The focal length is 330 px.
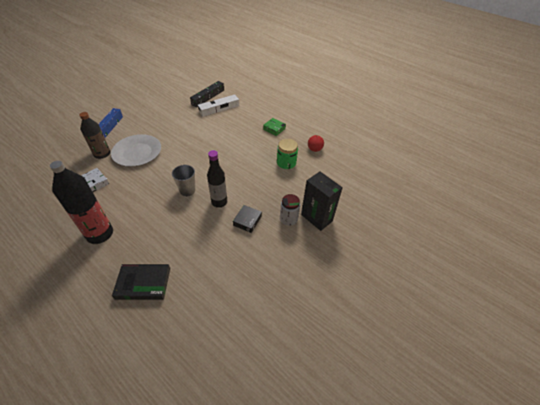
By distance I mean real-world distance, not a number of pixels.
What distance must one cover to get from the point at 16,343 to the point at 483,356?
1.235 meters

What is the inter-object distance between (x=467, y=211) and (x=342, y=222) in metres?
0.475

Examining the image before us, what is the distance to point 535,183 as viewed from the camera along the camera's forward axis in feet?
4.291

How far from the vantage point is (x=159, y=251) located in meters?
1.051

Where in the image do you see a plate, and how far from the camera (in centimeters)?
(136, 150), 135.8 centimeters

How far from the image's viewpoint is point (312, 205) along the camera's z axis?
3.539 ft

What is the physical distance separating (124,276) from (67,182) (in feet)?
1.002

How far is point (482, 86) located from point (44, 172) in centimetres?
217.1

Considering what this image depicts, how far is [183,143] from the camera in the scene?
1.402 meters

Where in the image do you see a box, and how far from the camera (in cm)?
(218, 105), 153.7 cm

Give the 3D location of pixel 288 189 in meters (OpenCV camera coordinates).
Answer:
(0.069, -0.050, 1.246)

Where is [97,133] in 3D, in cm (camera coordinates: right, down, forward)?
(-66.1, -26.3, 124.9)

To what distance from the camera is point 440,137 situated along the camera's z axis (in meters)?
1.487

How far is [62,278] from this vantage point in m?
0.980

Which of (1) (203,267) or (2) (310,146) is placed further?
(2) (310,146)

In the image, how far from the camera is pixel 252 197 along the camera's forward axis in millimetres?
1216

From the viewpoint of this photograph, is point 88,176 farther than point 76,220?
Yes

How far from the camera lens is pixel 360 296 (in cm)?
97.2

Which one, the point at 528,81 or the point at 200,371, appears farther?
the point at 528,81

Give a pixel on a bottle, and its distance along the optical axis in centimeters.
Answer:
(94,137), 124.7 centimeters
